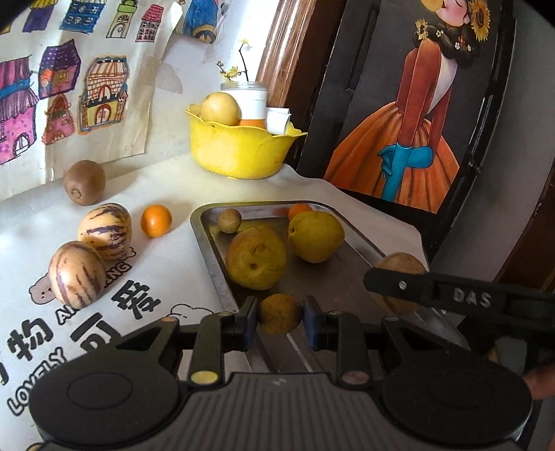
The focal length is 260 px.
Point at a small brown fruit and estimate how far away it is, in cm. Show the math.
Location: (229, 220)
Edges: (225, 233), (233, 208)
Apparent span = sqrt((233 - 225)**2 + (233 - 208)**2) = 26 px
Actual span ~ 2.9 cm
Depth = focal length * actual span / apparent span = 260 * 2.9 / 26 = 29.0 cm
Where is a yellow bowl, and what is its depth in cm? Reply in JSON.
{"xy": [239, 153], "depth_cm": 36.4}
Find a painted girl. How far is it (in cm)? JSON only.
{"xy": [409, 115], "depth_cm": 70.6}
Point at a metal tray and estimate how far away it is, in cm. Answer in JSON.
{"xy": [208, 243], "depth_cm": 24.1}
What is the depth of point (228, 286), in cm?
20.1
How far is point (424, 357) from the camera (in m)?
0.062
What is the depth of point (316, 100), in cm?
64.3
